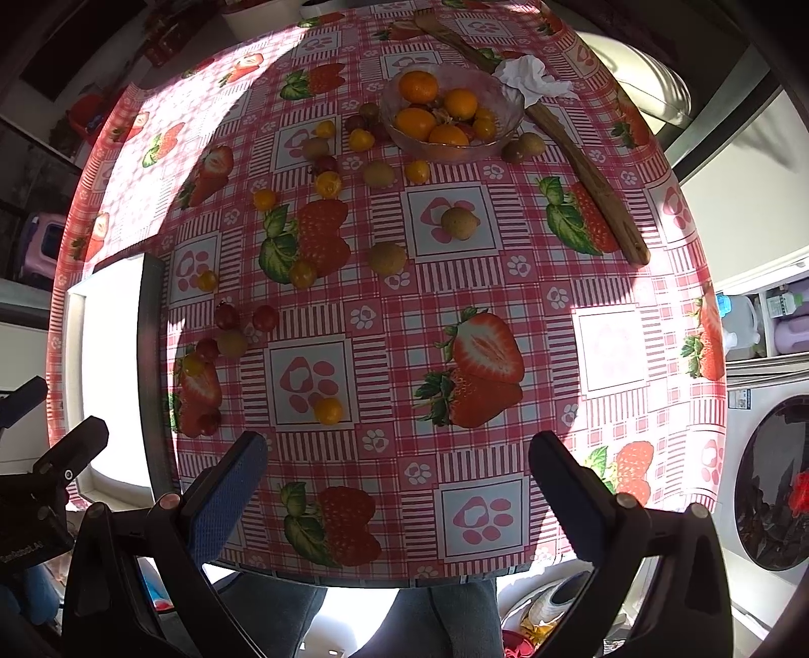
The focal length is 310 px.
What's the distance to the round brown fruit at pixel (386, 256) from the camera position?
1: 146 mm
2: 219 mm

2

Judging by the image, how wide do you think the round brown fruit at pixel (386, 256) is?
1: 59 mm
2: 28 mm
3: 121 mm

2

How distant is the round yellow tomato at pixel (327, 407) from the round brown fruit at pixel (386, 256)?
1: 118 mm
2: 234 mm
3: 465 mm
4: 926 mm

1

